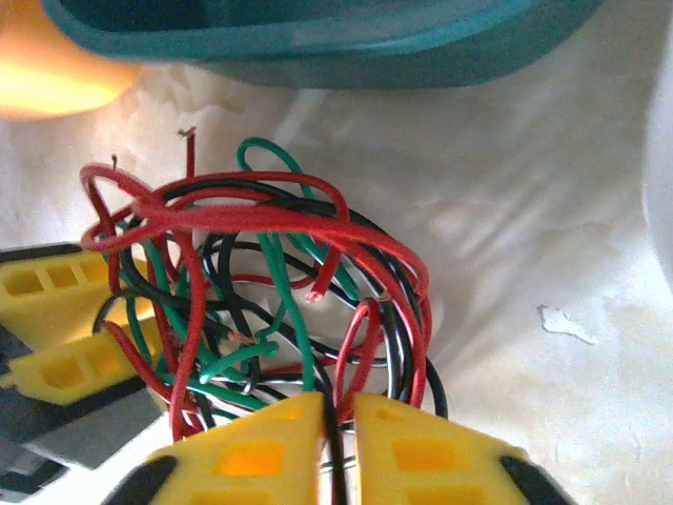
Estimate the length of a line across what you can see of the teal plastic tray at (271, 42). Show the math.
Physical size ≈ 13.0 cm
Edges: (80, 44), (556, 44)
Size in the image = 556 - 80 = 476 px
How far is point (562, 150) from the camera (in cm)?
11.8
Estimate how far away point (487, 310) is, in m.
0.129
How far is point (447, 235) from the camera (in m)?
0.133
